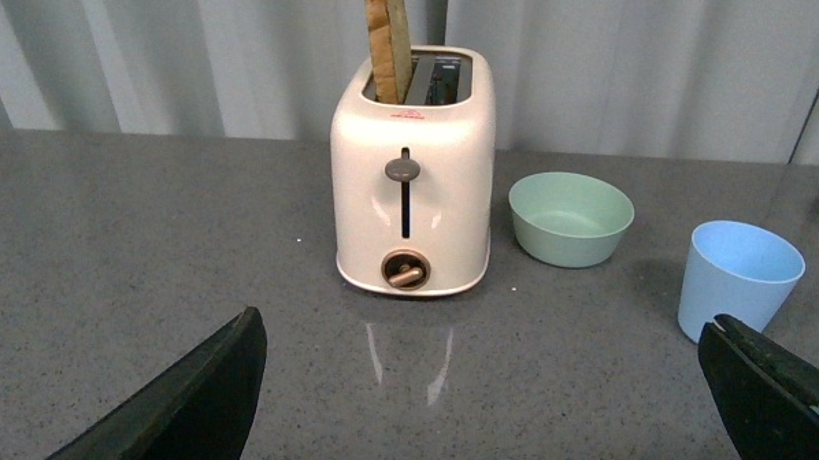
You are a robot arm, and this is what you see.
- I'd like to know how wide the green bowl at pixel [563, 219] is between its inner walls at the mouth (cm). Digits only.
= 12.0
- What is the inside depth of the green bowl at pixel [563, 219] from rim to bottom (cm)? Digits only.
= 4.2
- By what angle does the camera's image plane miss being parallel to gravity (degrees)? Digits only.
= 33
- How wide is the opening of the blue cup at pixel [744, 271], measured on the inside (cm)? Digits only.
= 7.5
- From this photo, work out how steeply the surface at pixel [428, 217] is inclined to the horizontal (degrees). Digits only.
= 89
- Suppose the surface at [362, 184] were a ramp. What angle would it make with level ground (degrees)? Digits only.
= 90
